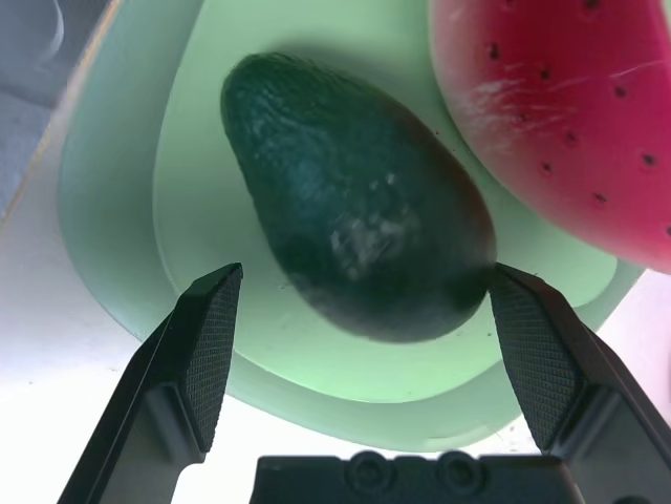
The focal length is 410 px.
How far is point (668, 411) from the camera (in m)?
0.213
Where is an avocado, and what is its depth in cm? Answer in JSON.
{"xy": [375, 223], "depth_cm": 10.7}
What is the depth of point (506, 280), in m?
0.113
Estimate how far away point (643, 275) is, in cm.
18.9
